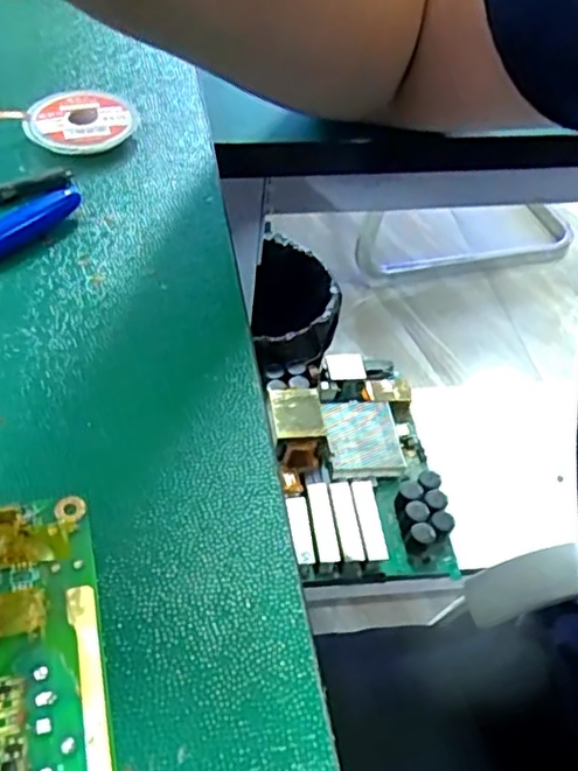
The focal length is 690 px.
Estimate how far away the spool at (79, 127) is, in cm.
32.6
